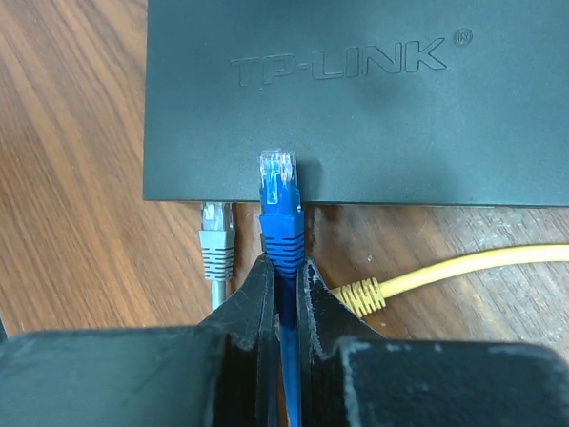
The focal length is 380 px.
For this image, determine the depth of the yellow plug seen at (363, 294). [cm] About 14.4 cm
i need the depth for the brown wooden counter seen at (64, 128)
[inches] About 8.2 in
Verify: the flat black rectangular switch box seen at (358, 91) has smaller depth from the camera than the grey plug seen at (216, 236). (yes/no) Yes
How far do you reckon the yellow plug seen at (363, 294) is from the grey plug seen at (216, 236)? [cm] About 6.4 cm
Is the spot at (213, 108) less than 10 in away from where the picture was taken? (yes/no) Yes
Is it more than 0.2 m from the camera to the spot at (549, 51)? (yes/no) No
